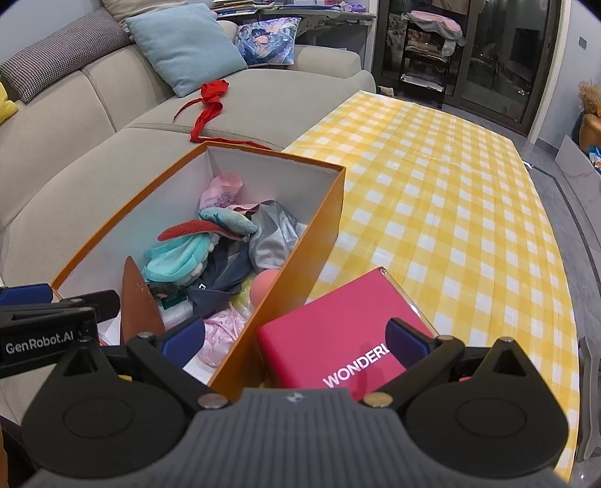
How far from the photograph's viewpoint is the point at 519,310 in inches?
12.62

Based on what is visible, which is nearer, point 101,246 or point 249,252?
point 101,246

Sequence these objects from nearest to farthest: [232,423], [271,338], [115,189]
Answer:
[232,423]
[271,338]
[115,189]

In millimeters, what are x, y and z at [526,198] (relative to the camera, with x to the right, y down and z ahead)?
(561, -136, 508)

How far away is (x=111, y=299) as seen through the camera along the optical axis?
0.155 m

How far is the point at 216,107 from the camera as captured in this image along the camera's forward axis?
68.3 cm

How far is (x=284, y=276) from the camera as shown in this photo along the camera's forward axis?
0.754 ft

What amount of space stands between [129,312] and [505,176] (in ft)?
2.726

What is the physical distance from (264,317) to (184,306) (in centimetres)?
14.5

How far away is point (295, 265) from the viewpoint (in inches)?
9.77

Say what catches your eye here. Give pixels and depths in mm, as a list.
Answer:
- checked tablecloth [450, 195]: 487 mm
- magenta box [338, 338]: 188 mm

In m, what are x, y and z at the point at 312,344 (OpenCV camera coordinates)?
(0.011, 0.062, 0.185)

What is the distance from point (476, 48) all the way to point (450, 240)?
2568 millimetres

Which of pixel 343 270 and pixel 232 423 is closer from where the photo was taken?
pixel 232 423

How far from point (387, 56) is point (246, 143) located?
2324mm

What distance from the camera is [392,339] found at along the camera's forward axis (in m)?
0.123

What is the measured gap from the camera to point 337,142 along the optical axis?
0.601 metres

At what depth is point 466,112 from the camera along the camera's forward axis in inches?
79.49
